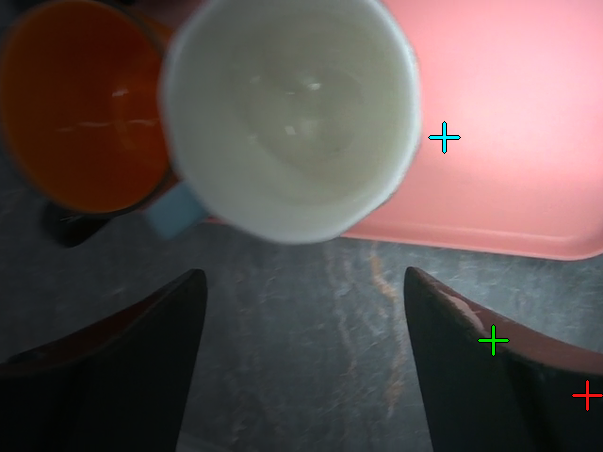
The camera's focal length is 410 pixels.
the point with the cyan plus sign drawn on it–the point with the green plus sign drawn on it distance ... 16.3 cm.
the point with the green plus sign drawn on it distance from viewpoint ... 8.2 cm.
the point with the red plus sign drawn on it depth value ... 5.1 cm.
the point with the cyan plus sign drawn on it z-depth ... 22.3 cm.
